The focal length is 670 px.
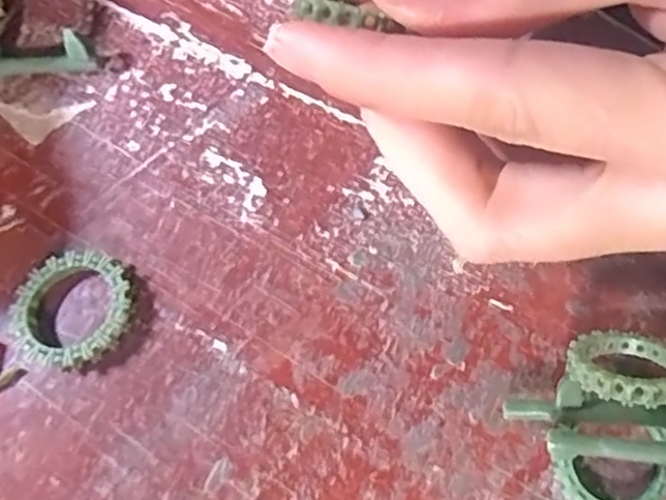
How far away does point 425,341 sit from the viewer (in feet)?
0.506

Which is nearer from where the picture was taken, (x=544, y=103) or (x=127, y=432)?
(x=544, y=103)

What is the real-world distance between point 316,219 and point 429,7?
7.2cm

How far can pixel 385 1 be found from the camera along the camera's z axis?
108 millimetres

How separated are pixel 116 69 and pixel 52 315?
0.215 feet

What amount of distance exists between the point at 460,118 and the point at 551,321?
66 mm

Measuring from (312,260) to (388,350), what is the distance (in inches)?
1.12

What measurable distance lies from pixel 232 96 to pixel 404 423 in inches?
3.73

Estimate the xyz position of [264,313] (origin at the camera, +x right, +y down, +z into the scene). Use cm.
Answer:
(-1.4, 1.4, 16.5)

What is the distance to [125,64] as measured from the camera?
193 mm

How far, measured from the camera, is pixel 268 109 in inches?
7.09

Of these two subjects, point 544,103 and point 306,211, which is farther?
point 306,211

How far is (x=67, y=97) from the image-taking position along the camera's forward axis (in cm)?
19.3

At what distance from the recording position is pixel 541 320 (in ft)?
0.491

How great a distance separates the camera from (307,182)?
0.172 meters

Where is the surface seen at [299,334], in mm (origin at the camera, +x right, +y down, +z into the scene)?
(-6, 19, 161)

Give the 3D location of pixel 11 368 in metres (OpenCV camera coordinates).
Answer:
(-0.069, 0.025, 0.173)

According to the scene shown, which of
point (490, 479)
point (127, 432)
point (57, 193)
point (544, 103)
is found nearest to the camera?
point (544, 103)

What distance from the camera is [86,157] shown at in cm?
18.6

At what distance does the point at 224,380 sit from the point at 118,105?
0.079 meters

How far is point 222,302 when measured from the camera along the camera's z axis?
16.8 cm

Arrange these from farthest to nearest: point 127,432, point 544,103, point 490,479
point 127,432 → point 490,479 → point 544,103

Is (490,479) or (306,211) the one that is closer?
(490,479)
